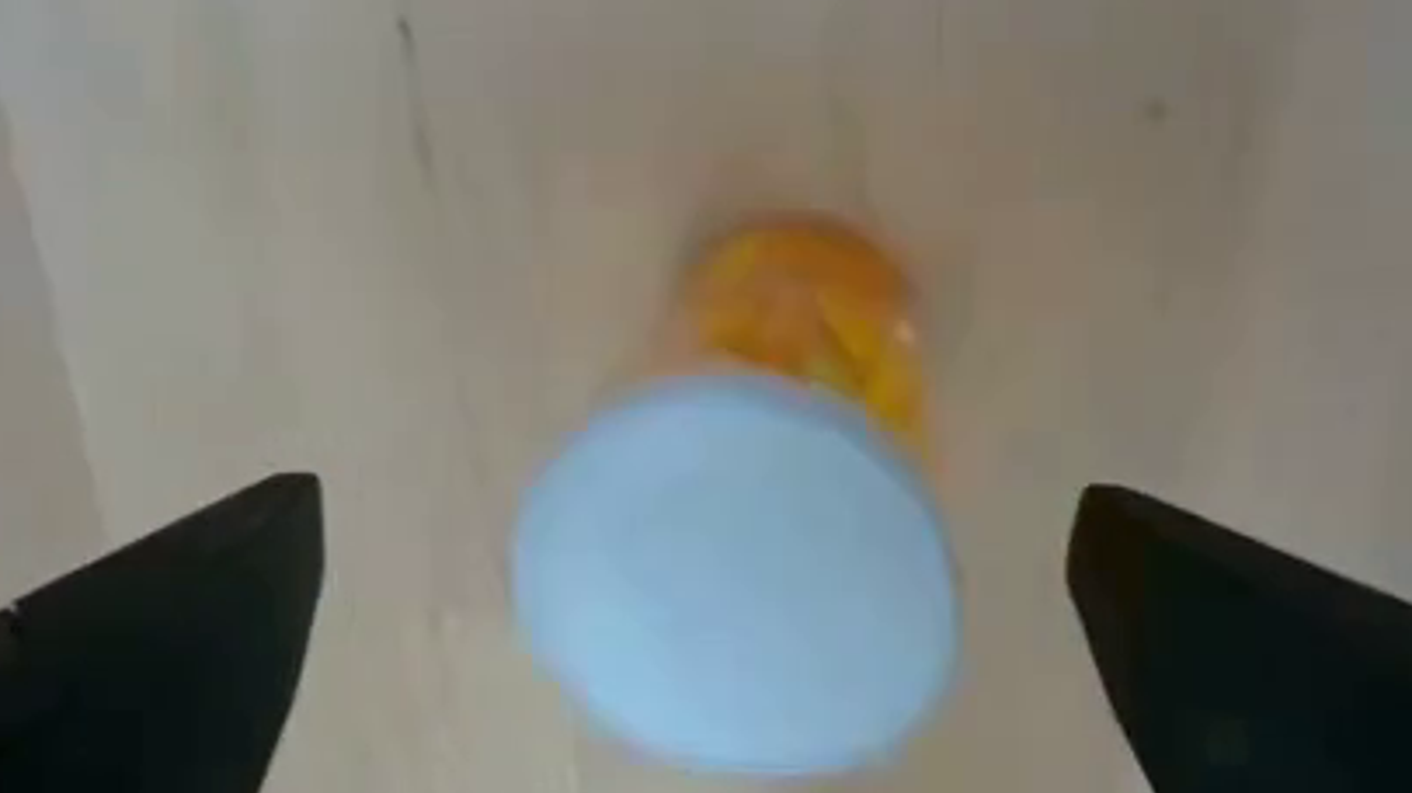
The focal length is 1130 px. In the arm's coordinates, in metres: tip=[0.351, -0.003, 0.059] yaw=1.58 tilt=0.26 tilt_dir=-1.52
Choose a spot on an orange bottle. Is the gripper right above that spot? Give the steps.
Orange bottle: pixel (745, 544)
Spot straight below the gripper: (701, 541)
Offset right in the image ≈ 0.005 m
Offset up in the image ≈ 0.002 m
Image right, in the arm's axes = (cos(yaw), sin(yaw)) = (cos(1.58), sin(1.58)) = (-0.009, 1.000)
Image up, in the arm's axes = (-sin(yaw), cos(yaw)) = (-1.000, -0.009)
Move = offset right × image right + offset up × image up = 0.005 × (-0.009, 1.000) + 0.002 × (-1.000, -0.009) = (-0.002, 0.005) m
New position = tip + move = (0.351, -0.003) + (-0.002, 0.005) = (0.349, 0.002) m
Distance to move = √((-0.002)² + 0.005²) = 0.005 m
Lined up (within 0.02 m)? 0.005 < 0.02, so yes
